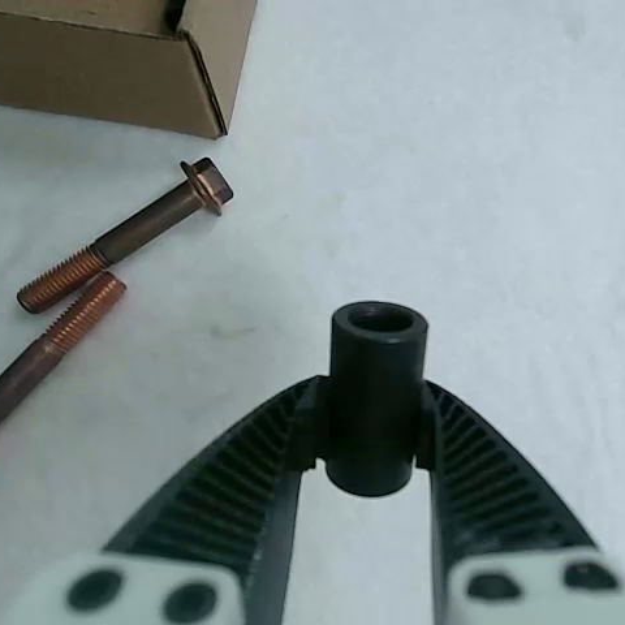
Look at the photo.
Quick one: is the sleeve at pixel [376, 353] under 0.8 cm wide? no
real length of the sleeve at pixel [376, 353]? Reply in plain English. It's about 4.3 cm long.
